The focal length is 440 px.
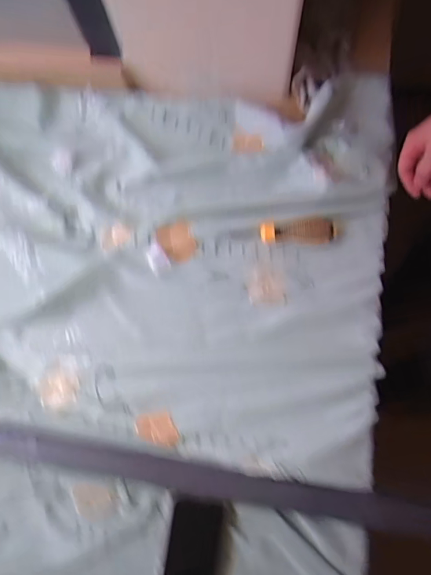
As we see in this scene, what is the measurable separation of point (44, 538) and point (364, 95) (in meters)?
0.789

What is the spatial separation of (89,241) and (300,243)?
0.314 m

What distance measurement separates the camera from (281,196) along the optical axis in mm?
649

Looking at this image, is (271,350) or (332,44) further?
(332,44)

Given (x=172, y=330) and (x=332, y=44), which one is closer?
(x=172, y=330)

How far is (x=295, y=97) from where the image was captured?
691mm

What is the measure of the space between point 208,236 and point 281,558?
1.464 ft

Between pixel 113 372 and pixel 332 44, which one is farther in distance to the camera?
pixel 332 44

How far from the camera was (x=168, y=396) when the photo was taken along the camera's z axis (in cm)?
62.2

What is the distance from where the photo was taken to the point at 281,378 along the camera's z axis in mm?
617

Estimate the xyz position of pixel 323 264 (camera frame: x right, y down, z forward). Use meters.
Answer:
(0.158, -0.034, 0.648)

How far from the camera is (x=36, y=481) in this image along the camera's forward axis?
0.609m

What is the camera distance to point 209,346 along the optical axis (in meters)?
0.633

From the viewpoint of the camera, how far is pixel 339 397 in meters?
0.607

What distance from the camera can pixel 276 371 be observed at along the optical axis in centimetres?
61.9

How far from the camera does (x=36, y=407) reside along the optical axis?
0.624 metres

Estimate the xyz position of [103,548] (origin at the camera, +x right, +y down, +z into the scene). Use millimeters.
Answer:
(-147, 343, 584)

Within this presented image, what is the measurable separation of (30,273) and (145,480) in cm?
33.6

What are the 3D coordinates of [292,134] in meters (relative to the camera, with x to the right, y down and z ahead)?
(0.112, -0.223, 0.645)

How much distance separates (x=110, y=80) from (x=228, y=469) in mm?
601

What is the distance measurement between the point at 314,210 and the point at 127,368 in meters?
0.354
